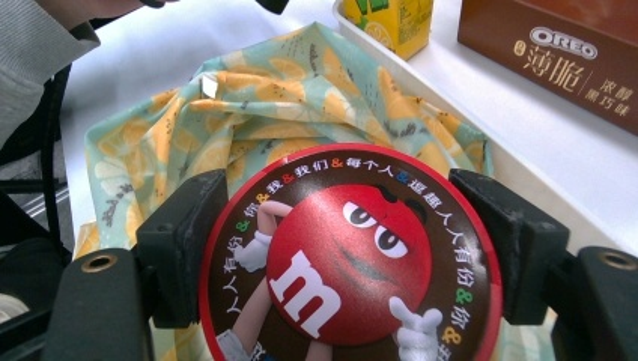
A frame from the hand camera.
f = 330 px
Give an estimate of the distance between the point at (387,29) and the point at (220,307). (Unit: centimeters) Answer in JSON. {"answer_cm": 24}
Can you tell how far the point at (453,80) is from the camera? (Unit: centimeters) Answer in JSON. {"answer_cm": 26}
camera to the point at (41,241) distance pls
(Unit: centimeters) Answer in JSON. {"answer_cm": 35}
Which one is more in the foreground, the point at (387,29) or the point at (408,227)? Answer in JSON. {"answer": "point at (408,227)"}
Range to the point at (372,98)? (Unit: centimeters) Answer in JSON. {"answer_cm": 19}
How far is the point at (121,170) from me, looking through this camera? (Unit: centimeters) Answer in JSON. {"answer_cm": 18}
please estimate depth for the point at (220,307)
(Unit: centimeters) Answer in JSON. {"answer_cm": 7}
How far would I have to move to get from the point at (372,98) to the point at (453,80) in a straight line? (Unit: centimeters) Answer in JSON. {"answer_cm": 11}
